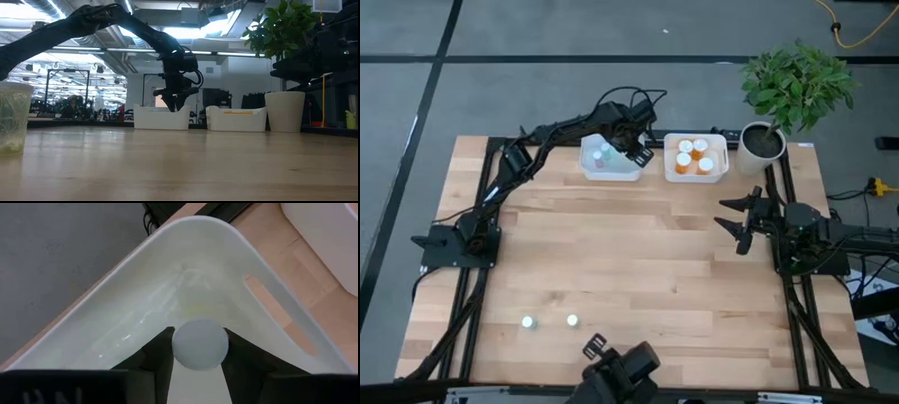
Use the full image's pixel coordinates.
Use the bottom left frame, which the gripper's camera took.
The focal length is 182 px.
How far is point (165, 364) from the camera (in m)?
0.079
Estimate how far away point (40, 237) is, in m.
0.898
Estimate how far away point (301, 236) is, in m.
0.153
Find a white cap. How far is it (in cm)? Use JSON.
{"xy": [199, 344], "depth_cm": 8.2}
